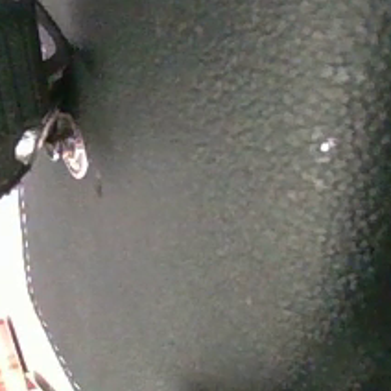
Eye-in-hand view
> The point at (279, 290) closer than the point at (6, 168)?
Yes
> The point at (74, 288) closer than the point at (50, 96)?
No
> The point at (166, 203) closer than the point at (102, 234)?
Yes
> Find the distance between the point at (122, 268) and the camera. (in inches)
3.7 in
